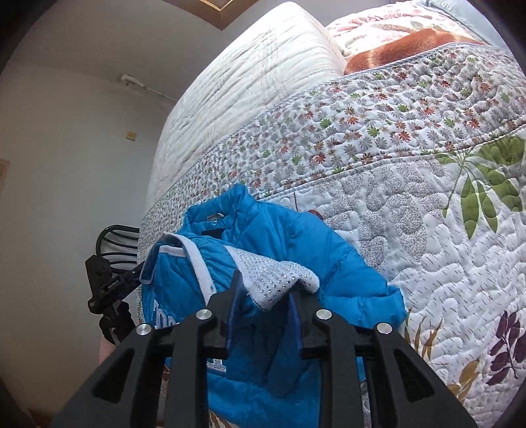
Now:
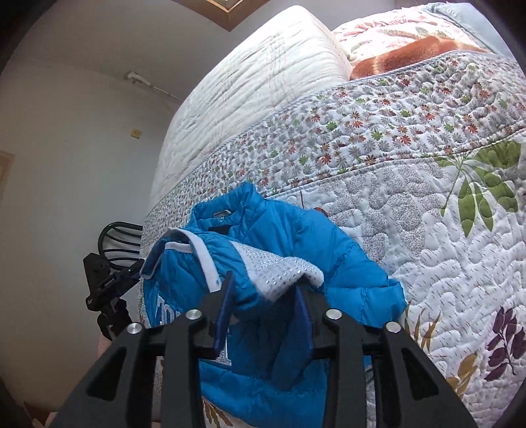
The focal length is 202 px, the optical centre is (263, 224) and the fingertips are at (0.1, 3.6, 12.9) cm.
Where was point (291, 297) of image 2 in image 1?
[286, 303]
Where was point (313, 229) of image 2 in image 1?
[307, 233]
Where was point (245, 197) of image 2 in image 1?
[237, 200]
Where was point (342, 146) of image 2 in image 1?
[337, 144]
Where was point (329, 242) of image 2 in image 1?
[324, 246]
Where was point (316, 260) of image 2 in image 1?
[310, 266]
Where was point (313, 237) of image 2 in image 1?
[307, 242]
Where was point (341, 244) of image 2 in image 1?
[337, 249]
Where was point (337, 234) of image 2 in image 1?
[332, 239]
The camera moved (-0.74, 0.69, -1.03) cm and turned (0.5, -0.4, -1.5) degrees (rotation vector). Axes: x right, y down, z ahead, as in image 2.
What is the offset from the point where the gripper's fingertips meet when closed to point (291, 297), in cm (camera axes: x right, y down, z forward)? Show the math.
Same point in image 1: (286, 303)
Lens distortion: too large to triangulate
Depth by eye ≈ 12.1 cm
Right of the camera ≈ 1.8 cm
Down from the camera ≈ 4.6 cm
Offset = (right, down, depth) - fingertips = (1.8, 4.6, 12.1) - (0.1, 3.6, 12.9) = (1.7, 1.0, -0.8) cm
Between the fingers? yes
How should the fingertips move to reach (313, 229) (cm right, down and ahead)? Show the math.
Same point in image 1: (307, 233)
Lens distortion: small
Corrected for the turn = (307, 233) rotated by (-0.5, 0.4, 1.5) degrees = (308, 236)
Parallax in y = 236 - 229 = 7 px, too small to triangulate
Depth by eye ≈ 19.7 cm
Right of the camera ≈ 5.0 cm
Down from the camera ≈ 0.6 cm
Offset = (right, down, depth) - fingertips = (5.0, 0.6, 19.7) - (0.1, 3.6, 12.9) = (4.9, -3.0, 6.8) cm
Between the fingers? no
